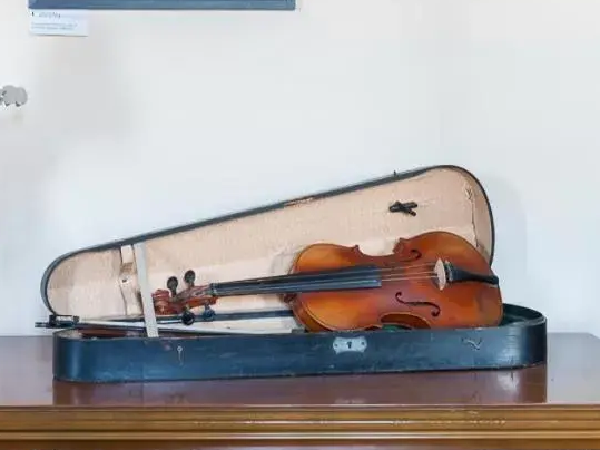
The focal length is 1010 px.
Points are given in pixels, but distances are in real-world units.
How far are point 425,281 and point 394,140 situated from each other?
0.43 metres

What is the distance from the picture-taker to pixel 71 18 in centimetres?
212

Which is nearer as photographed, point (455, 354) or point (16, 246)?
point (455, 354)

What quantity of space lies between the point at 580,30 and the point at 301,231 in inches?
30.1

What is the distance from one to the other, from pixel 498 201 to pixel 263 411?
0.89 metres

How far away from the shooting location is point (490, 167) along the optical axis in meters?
2.24

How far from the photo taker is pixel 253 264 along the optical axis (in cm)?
207

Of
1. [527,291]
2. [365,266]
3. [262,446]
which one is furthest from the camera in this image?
[527,291]

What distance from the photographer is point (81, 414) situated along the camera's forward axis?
1.57 metres

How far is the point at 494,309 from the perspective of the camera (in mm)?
1920

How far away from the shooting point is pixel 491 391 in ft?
5.57

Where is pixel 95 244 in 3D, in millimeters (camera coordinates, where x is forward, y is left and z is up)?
(2155, 441, -41)

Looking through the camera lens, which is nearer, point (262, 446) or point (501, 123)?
point (262, 446)

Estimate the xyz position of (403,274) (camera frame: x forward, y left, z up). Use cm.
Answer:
(189, -19, -9)

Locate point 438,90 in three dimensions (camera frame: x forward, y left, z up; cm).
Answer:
(221, -30, 29)

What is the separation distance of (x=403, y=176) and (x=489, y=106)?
0.90 ft

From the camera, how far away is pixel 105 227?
2.18 m

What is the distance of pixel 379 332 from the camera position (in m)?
1.81

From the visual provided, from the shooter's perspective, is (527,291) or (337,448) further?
(527,291)

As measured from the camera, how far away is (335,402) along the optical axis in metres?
1.62

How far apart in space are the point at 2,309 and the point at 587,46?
1.40 meters

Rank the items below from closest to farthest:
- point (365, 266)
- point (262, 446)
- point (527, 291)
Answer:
point (262, 446) → point (365, 266) → point (527, 291)

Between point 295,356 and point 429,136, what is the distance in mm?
668
